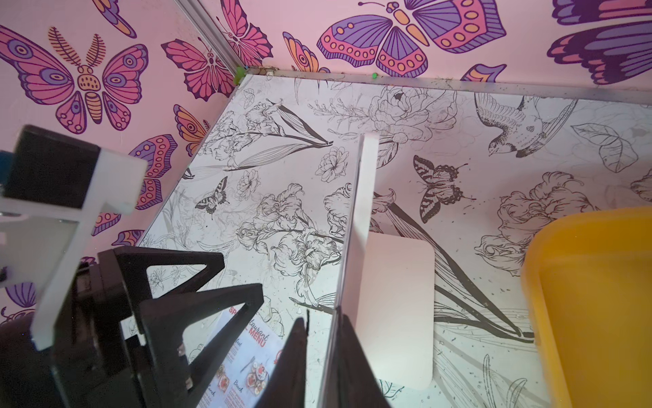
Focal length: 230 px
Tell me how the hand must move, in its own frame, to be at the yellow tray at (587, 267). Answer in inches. 10.2 inches to the right, 2.6 inches down and 4.4 inches forward
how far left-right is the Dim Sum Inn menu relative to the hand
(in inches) 4.2 inches to the left
